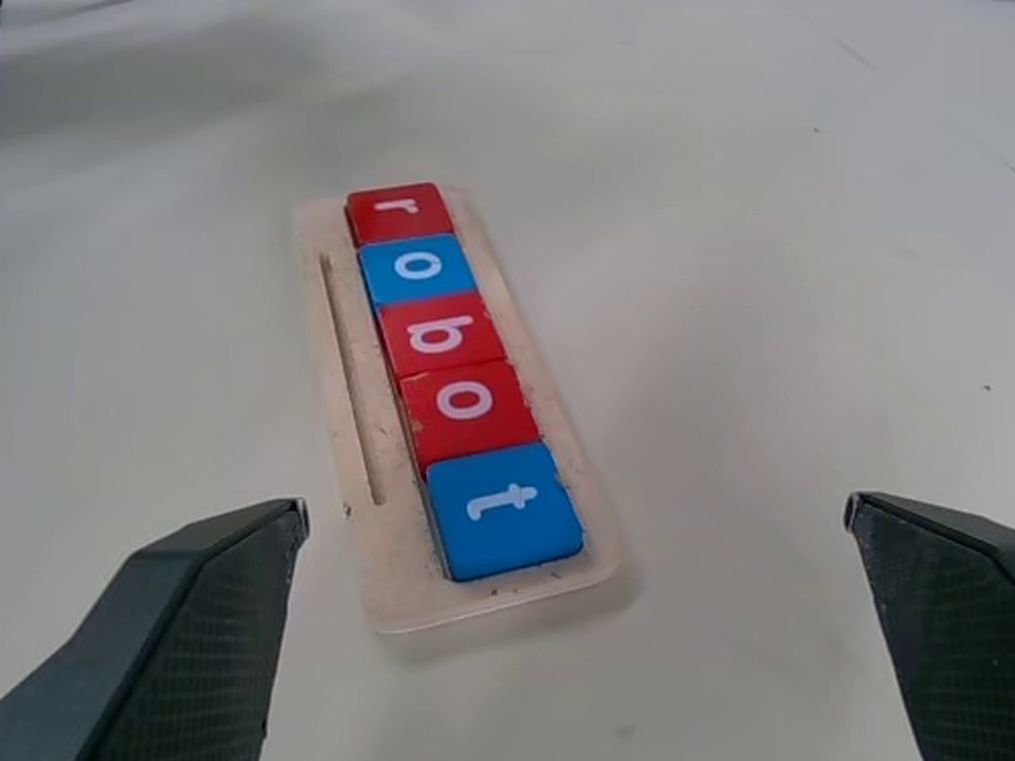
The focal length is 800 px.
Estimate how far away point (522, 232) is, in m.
0.29
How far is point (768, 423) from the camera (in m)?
0.23
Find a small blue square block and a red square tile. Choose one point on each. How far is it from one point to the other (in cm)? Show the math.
Small blue square block: at (502, 508), depth: about 19.2 cm
Red square tile: at (465, 408), depth: about 21.1 cm
Gap across the image: about 2.7 cm
Depth gap = 21.1 - 19.2 = 1.9 cm
Total distance = sqrt(gap across the image^2 + depth gap^2) = sqrt(2.7^2 + 1.9^2) = 3.3 cm
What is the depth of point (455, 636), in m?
0.18
